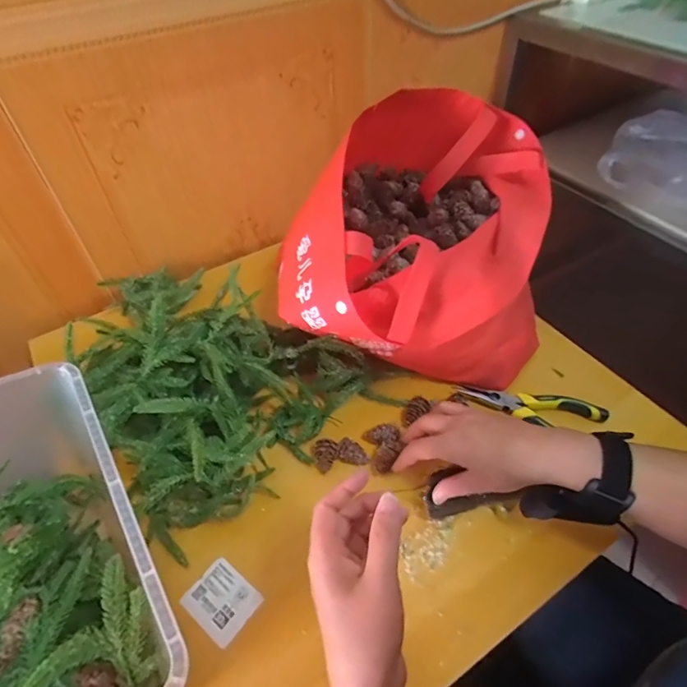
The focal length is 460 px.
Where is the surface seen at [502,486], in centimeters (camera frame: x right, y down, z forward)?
(13.2, 11.8, 38.0)

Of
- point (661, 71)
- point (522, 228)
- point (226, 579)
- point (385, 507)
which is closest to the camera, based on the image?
point (385, 507)

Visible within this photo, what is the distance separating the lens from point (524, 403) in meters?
0.514

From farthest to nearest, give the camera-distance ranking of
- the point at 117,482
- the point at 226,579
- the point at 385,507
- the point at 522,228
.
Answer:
the point at 522,228, the point at 226,579, the point at 117,482, the point at 385,507

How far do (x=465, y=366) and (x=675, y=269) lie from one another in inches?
13.85

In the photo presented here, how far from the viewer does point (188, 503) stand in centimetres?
44.2

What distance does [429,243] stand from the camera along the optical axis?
1.384 feet

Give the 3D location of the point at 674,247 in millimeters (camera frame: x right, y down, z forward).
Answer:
(465, -134, 645)

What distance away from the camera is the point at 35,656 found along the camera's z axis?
0.314m

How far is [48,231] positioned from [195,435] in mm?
361

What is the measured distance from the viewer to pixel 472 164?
1.981ft

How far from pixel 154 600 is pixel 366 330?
259 mm

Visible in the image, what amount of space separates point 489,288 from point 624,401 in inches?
8.92

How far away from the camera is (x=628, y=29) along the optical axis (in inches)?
23.64

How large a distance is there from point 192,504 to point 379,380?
0.246 meters

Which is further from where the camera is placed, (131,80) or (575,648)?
(131,80)

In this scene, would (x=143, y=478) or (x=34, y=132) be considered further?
(x=34, y=132)

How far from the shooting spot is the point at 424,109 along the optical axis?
1.795 feet

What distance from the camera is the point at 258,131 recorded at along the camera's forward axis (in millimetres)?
616

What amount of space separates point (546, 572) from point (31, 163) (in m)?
0.680

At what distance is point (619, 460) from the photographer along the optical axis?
0.361 metres

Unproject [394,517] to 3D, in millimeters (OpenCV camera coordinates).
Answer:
(33, 112, 297)

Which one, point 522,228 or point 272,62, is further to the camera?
point 272,62
